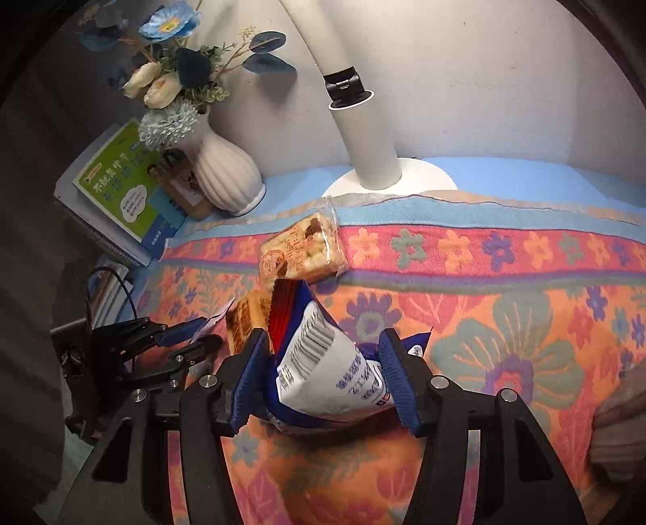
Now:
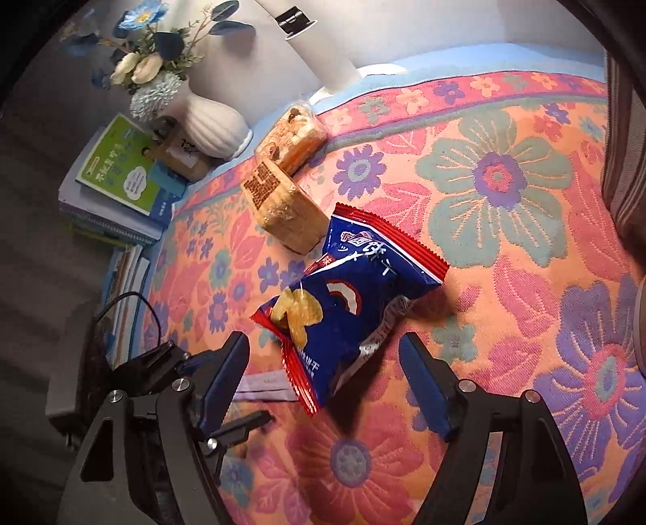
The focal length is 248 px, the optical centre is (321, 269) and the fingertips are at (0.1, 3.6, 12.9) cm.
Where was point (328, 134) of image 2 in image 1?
[347, 265]
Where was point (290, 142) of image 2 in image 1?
[302, 265]
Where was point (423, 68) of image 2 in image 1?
[479, 204]
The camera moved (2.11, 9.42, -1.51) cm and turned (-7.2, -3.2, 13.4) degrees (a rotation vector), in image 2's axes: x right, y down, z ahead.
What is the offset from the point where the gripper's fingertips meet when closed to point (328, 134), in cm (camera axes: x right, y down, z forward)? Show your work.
In image 1: (347, 265)
Lens distortion: too large to triangulate
Estimated depth ≈ 21.7 cm
Right of the camera ≈ 0.7 cm
Down from the camera ≈ -13.2 cm
From the fingertips = (right, down, depth) − fingertips = (0.7, -13.2, 21.7) − (0.1, 3.6, 12.9) = (0.6, -16.8, 8.8) cm
If I closed now, would that point be between the fingertips? no
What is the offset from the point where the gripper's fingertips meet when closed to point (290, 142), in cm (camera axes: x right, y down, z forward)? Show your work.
In image 1: (302, 265)
Lens distortion: too large to triangulate
Estimated depth ≈ 20.9 cm
Right of the camera ≈ -2.8 cm
Down from the camera ≈ -11.9 cm
From the fingertips = (right, down, depth) − fingertips = (-2.8, -11.9, 20.9) − (0.1, 3.6, 12.9) = (-2.9, -15.5, 8.0) cm
If I closed now, would that point be between the fingertips? no
